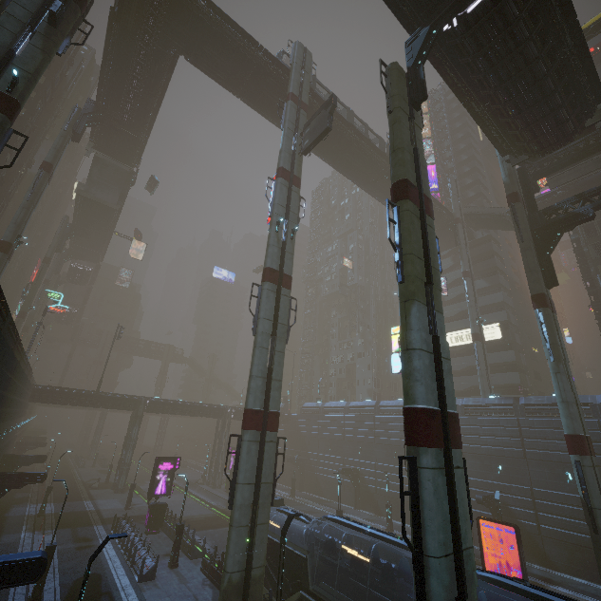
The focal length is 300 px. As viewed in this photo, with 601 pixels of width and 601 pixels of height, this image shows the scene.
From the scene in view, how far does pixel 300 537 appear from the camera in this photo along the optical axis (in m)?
19.7

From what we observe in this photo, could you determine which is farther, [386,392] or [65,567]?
[386,392]

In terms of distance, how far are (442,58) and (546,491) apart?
35233mm

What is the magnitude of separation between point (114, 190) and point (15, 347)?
33.8m

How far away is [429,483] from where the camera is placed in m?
8.35

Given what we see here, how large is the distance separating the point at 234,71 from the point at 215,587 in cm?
4179

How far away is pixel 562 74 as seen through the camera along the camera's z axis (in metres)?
17.1

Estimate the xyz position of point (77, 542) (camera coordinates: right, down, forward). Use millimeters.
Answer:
(-17414, 18954, 23780)

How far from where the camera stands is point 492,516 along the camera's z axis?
2855cm

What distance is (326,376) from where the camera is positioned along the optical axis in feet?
245

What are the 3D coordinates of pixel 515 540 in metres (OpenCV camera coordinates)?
(19.81, 22.14, 27.87)

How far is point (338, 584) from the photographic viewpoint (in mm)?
16600

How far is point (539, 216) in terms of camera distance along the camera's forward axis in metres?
23.4

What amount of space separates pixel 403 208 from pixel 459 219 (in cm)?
3949

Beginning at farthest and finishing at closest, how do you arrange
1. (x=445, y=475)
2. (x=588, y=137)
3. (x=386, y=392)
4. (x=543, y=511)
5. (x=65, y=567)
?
(x=386, y=392), (x=543, y=511), (x=588, y=137), (x=65, y=567), (x=445, y=475)

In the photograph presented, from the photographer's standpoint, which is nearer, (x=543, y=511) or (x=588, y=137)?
(x=588, y=137)

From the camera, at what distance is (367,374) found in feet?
212

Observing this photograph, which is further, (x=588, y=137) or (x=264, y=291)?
(x=588, y=137)

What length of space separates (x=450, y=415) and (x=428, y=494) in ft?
8.44

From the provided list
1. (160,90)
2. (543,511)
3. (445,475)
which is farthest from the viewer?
(160,90)

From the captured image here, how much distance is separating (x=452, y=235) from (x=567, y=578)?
43.0 m

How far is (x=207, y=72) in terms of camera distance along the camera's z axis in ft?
99.0

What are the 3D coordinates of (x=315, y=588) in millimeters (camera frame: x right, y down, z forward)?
(759, 13924, 14662)
